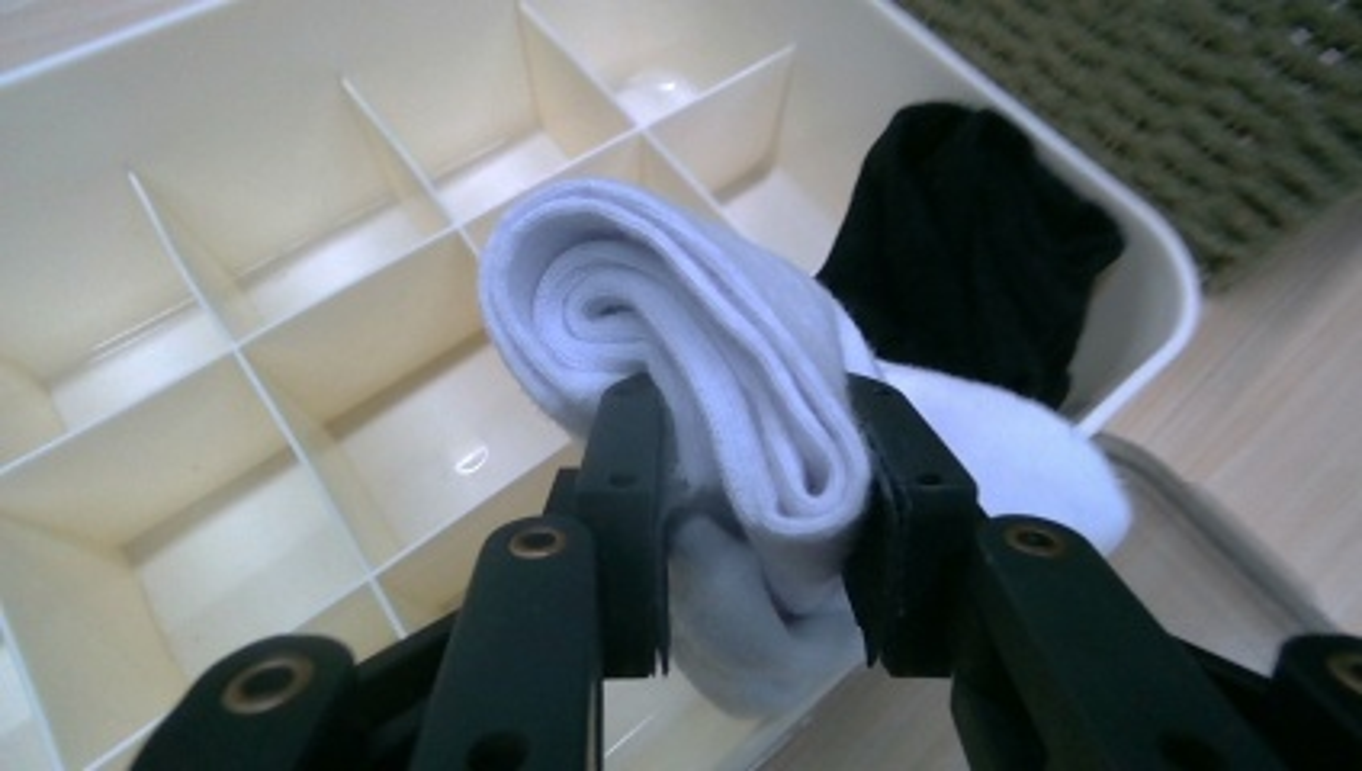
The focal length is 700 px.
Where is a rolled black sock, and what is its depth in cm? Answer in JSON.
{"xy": [971, 242], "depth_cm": 15.3}
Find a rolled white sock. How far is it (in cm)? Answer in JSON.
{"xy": [708, 387], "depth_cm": 9.0}
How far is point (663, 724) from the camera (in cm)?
17.1
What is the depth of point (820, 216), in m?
0.238
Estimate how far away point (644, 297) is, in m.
0.095
